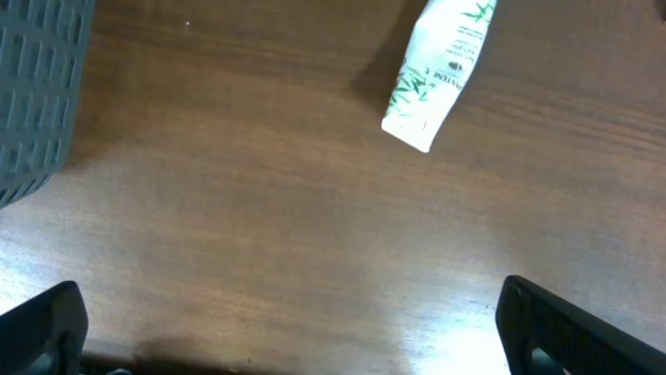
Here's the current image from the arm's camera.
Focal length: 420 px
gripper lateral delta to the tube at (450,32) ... 6 in right
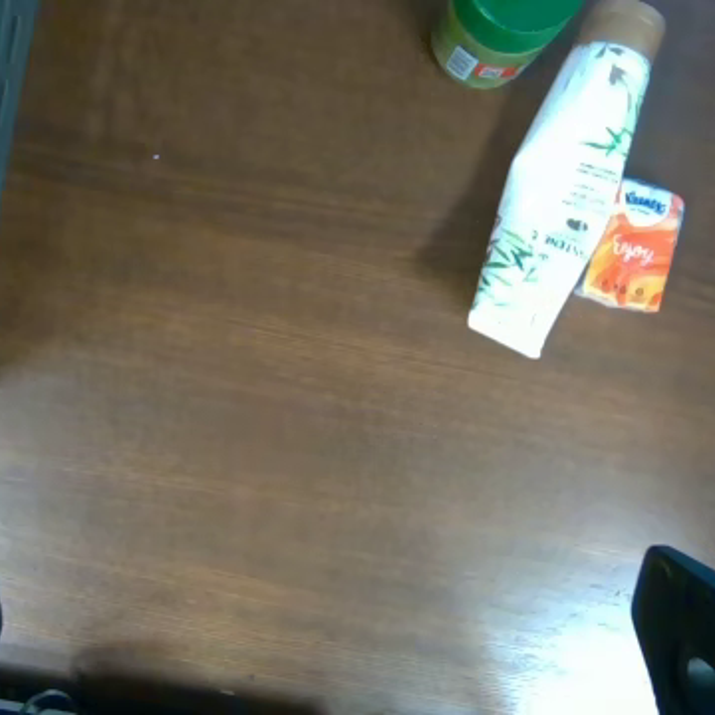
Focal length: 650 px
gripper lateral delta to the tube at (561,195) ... 6 in right
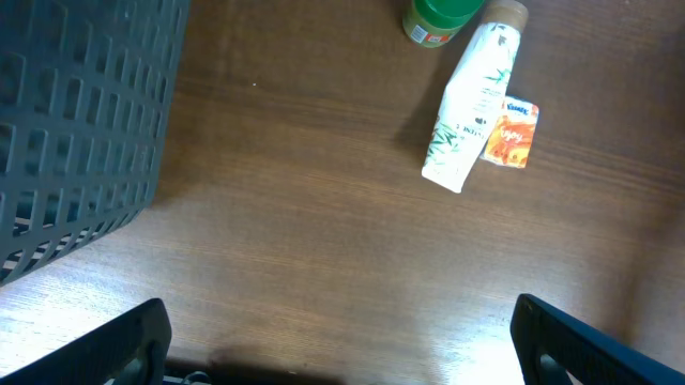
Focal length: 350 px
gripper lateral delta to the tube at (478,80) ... 6 in right
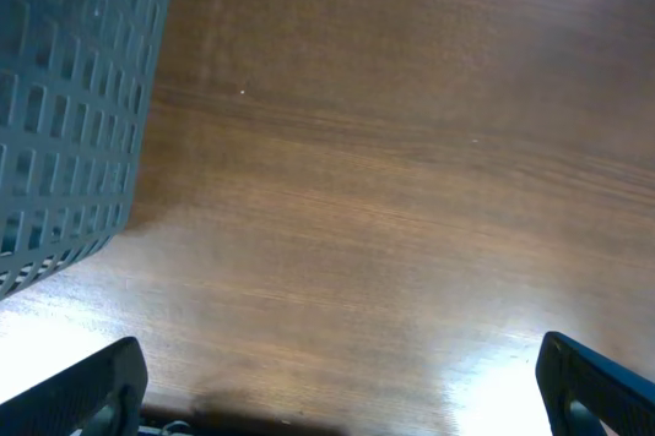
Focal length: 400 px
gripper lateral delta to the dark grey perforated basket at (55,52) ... 7 in left
